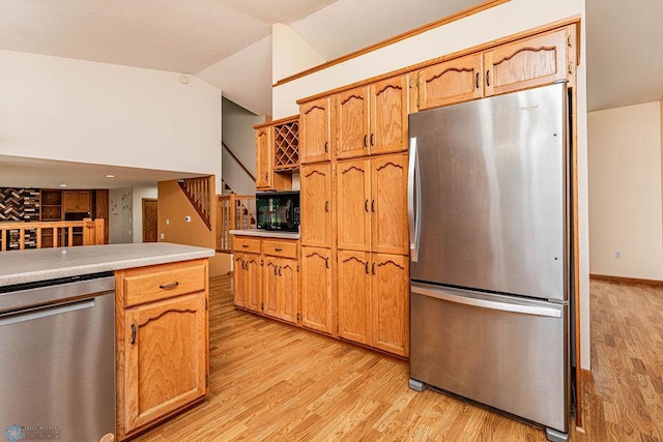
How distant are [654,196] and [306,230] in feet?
17.9

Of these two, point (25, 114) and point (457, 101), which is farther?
point (25, 114)

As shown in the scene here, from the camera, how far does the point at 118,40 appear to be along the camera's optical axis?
393cm

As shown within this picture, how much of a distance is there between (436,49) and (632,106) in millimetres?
4471

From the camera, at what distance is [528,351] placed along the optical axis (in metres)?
1.61

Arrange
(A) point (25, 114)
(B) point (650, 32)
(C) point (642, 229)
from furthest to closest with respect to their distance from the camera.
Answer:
1. (C) point (642, 229)
2. (A) point (25, 114)
3. (B) point (650, 32)

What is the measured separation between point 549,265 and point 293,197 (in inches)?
87.5

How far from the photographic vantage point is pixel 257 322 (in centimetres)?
325

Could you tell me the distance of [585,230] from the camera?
7.13 ft

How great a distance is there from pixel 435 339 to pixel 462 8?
3158mm

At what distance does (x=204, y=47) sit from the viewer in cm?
446

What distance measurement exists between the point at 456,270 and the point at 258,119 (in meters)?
6.59

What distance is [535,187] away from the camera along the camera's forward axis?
158 cm

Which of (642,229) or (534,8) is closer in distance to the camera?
(534,8)

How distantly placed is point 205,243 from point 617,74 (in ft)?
22.2

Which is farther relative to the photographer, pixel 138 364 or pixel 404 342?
pixel 404 342

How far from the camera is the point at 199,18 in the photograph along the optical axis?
3.71m

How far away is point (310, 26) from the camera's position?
3.91 m

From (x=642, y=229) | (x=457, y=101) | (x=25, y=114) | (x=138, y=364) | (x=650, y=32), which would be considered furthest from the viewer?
(x=642, y=229)

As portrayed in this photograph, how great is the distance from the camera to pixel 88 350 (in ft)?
4.56

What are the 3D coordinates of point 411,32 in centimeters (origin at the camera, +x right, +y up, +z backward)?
(71, 166, -276)

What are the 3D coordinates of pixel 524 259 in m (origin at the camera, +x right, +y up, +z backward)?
(1.00, -0.20, -1.61)

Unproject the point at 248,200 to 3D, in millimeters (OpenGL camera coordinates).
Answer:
(-1516, 377, -5680)
